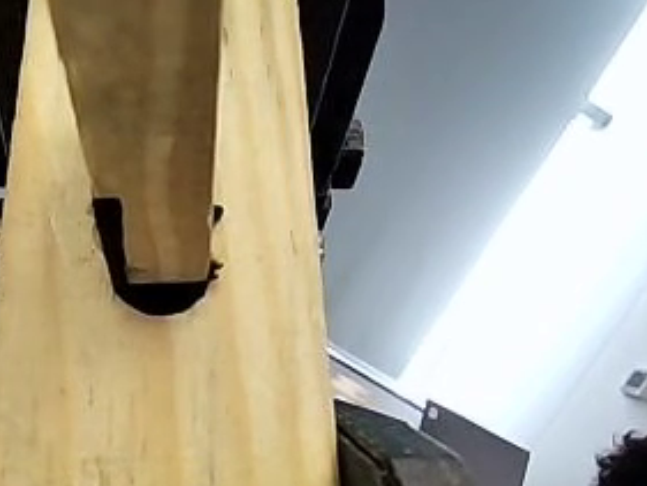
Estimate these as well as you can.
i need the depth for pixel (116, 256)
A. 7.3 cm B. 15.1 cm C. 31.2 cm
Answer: A
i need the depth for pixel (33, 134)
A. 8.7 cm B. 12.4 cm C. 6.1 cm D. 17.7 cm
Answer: A
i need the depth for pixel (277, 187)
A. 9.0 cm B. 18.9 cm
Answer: A
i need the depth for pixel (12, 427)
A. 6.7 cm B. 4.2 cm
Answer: A
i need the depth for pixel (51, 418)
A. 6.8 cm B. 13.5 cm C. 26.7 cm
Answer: A
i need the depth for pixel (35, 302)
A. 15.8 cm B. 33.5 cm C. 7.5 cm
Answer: C
